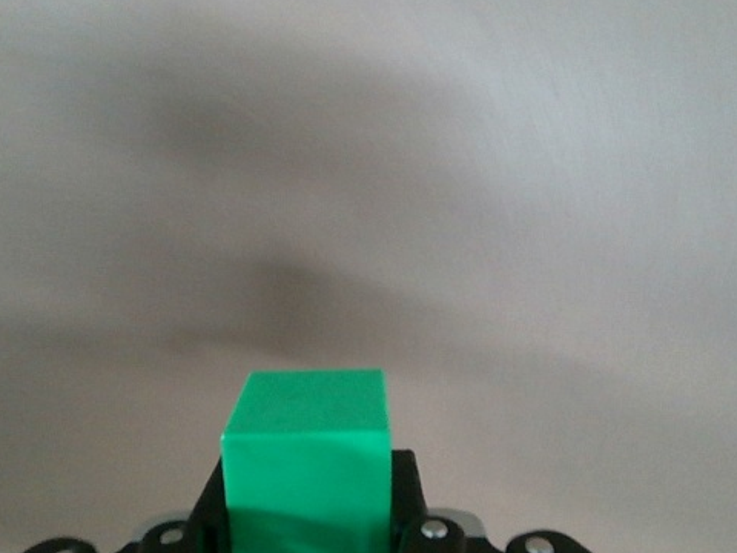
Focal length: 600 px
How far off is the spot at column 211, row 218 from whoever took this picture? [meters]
0.233 m
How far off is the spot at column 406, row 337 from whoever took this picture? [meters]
0.243 m
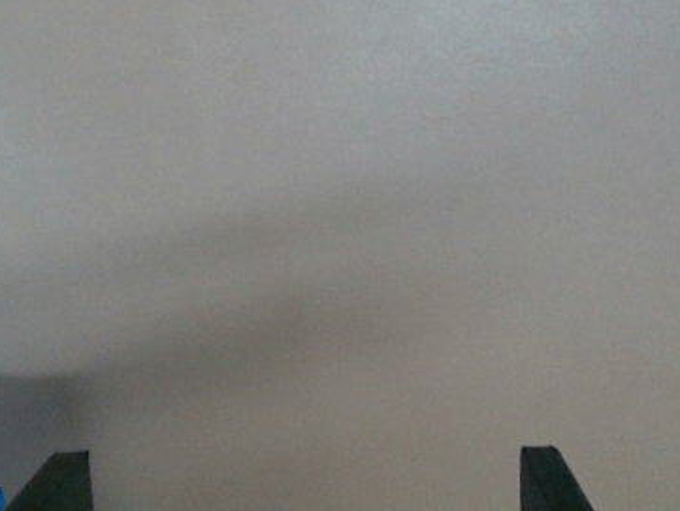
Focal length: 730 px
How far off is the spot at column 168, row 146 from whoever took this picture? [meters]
0.605 m
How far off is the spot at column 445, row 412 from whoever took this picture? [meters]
0.644 m
